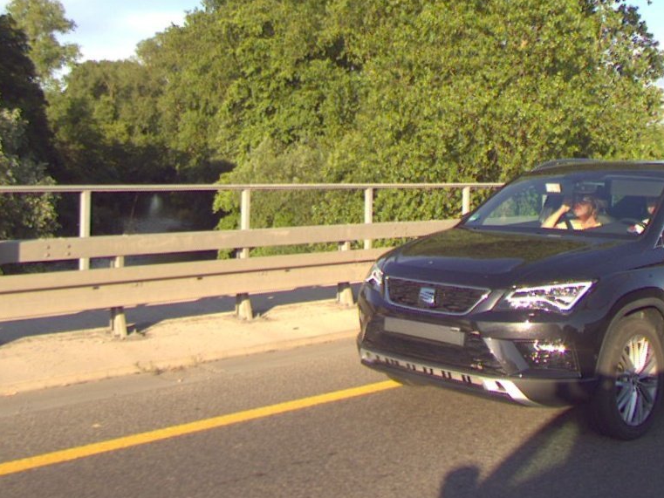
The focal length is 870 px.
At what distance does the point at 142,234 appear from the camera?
7340 mm

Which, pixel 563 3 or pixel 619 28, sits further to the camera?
pixel 619 28

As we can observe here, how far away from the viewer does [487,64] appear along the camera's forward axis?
28.0m

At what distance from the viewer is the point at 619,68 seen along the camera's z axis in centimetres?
3290

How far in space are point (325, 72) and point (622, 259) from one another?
2184 inches

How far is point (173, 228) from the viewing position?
7.67 metres

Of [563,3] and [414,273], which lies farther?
[563,3]

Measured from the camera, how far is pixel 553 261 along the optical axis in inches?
197

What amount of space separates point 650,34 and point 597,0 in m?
2.77

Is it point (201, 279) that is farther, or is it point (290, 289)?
point (290, 289)

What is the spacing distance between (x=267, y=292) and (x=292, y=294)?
11.1 inches

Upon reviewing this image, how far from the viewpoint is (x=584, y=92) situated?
1005 inches

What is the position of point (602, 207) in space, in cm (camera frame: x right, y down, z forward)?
(214, -33, 695)

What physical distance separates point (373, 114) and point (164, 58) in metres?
37.2

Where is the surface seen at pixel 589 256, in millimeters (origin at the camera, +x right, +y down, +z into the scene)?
(1435, 39, 4933)

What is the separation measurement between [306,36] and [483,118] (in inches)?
1117

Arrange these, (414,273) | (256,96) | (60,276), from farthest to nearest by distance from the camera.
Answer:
1. (256,96)
2. (60,276)
3. (414,273)

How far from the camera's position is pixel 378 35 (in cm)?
3274

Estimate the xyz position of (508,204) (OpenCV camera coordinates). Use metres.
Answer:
(1.33, -0.33, 6.60)

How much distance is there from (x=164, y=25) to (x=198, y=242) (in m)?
68.7

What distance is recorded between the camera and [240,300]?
8299 mm

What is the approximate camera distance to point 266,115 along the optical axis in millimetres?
66726

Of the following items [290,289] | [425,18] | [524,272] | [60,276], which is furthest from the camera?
[425,18]
